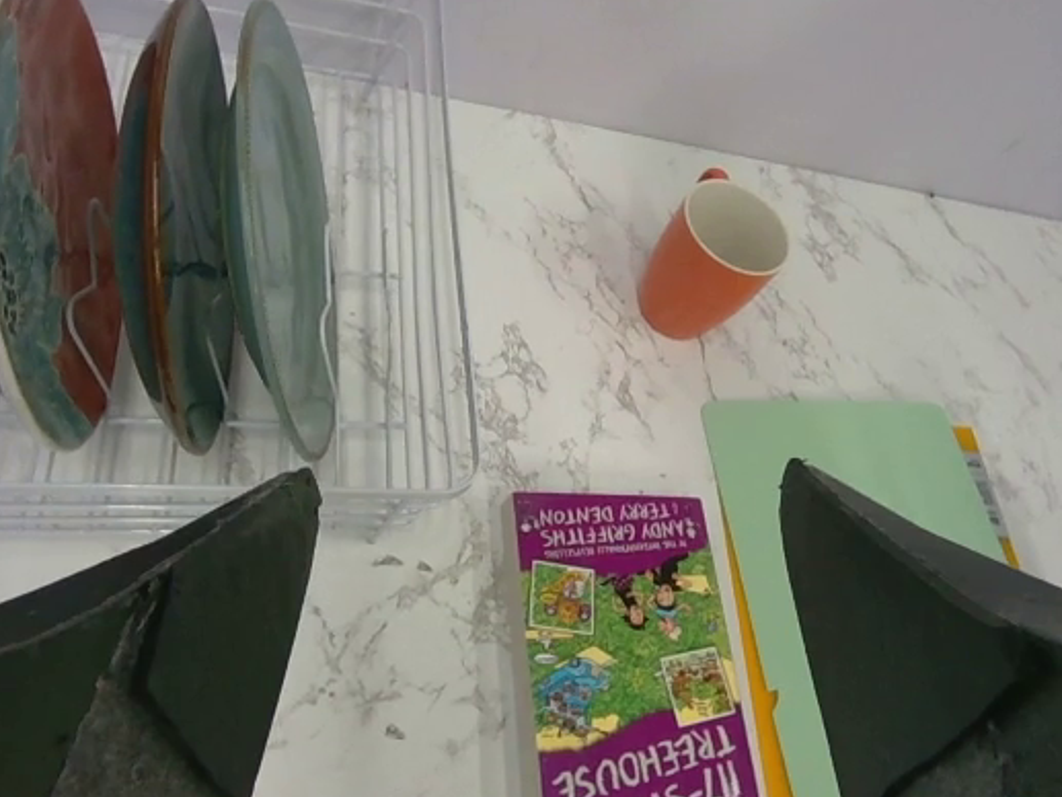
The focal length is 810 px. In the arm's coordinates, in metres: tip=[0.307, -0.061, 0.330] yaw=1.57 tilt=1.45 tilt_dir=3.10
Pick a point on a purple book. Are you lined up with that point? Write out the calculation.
Purple book: pixel (639, 738)
Where the gripper would land, going straight down: (347, 739)
Gap right in the image ≈ 0.152 m
Gap up in the image ≈ 0.004 m
Image right, in the arm's axes = (cos(yaw), sin(yaw)) = (cos(1.57), sin(1.57)) = (0.001, 1.000)
Image up, in the arm's axes = (-sin(yaw), cos(yaw)) = (-1.000, 0.001)
Move = gap right * image right + gap up * image up = 0.152 * (0.001, 1.000) + 0.004 * (-1.000, 0.001) = (-0.004, 0.152) m
Target = tip + move = (0.307, -0.061) + (-0.004, 0.152) = (0.303, 0.091) m
Distance to move = sqrt((-0.004)^2 + 0.152^2) = 0.152 m
Lined up (within 0.02 m)? 0.152 >= 0.02, so no
